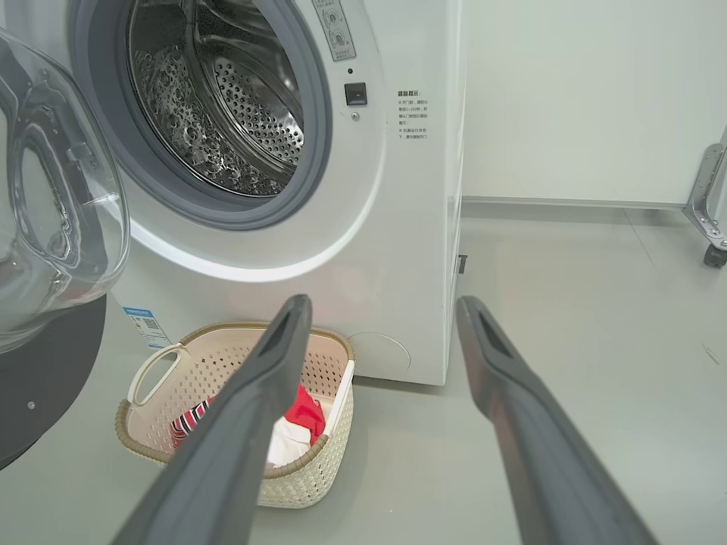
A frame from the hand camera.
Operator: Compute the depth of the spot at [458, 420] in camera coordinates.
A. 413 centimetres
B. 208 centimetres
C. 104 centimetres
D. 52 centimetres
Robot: D
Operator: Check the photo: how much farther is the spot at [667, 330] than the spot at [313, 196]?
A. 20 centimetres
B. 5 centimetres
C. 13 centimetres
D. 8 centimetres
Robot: A
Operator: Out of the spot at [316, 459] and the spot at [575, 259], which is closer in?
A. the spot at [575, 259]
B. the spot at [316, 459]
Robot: B
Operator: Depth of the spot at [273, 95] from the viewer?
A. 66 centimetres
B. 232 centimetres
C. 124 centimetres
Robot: A
